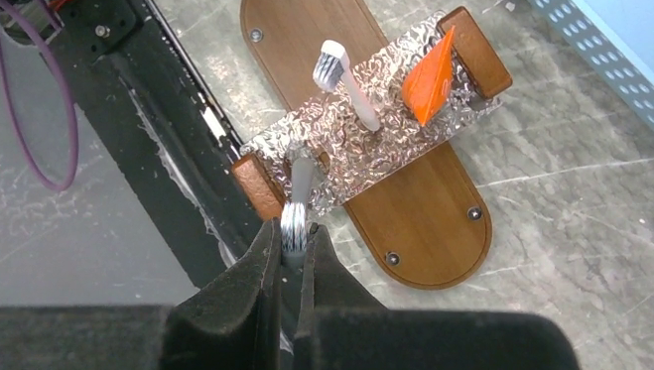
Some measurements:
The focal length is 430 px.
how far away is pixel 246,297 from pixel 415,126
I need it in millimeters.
232
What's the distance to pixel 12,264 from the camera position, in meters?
0.478
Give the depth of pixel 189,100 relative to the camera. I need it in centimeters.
41.0
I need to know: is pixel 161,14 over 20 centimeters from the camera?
yep
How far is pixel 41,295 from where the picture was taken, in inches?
18.7
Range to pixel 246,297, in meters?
0.081
